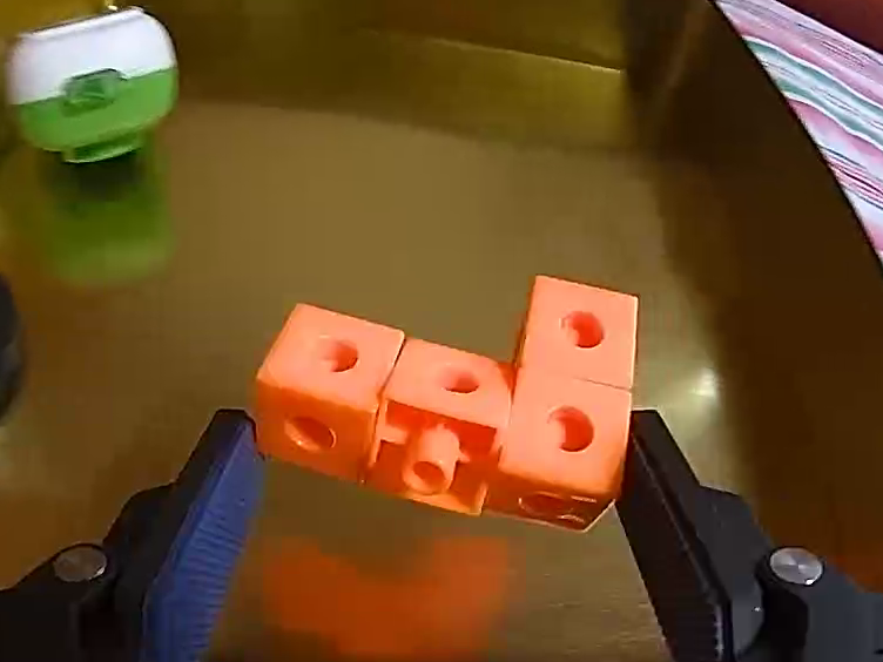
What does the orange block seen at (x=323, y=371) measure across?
0.020 meters
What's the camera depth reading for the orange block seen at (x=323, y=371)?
0.109 meters
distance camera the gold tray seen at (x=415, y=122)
0.266 meters
